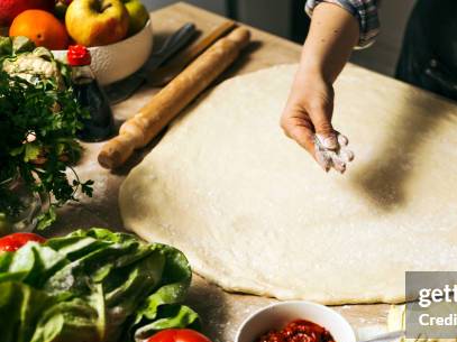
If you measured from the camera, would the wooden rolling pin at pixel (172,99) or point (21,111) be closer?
point (21,111)
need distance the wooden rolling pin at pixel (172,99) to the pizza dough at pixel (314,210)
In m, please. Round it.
0.29 meters
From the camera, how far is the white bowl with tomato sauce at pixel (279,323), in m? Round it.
0.98 meters
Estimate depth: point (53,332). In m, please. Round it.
0.87 meters
